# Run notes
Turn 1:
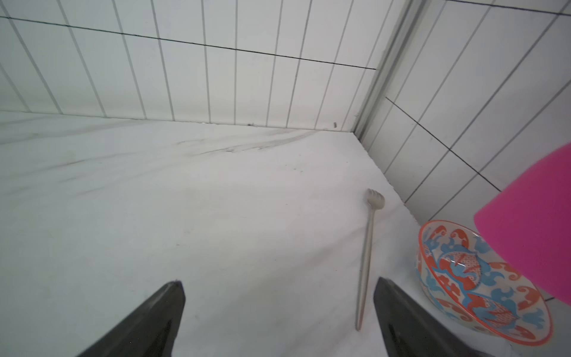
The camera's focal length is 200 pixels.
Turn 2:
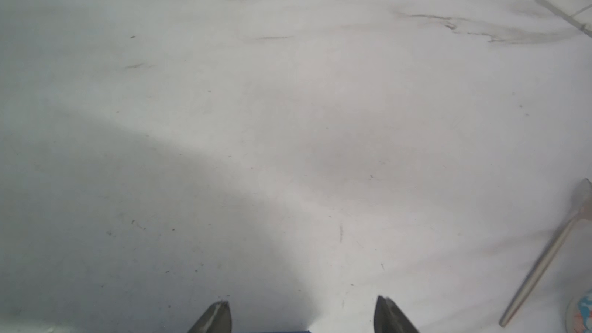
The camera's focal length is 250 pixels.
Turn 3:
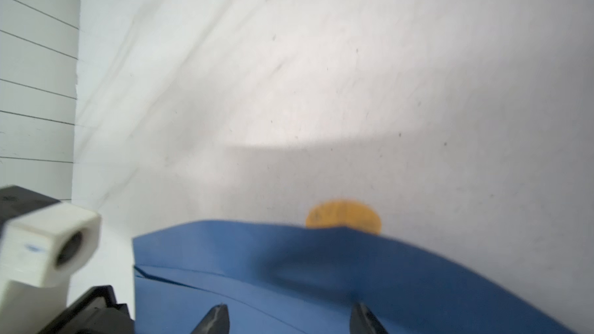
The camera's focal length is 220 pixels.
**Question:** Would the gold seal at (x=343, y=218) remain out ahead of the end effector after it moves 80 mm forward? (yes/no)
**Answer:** no

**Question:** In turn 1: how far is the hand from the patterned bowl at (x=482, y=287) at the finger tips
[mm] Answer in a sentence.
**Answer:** The patterned bowl at (x=482, y=287) is located 266 mm from the end effector's fingertips.

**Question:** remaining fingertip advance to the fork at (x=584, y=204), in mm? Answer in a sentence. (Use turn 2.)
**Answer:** The remaining forward travel before the fingers are even with the fork at (x=584, y=204) is 214 mm.

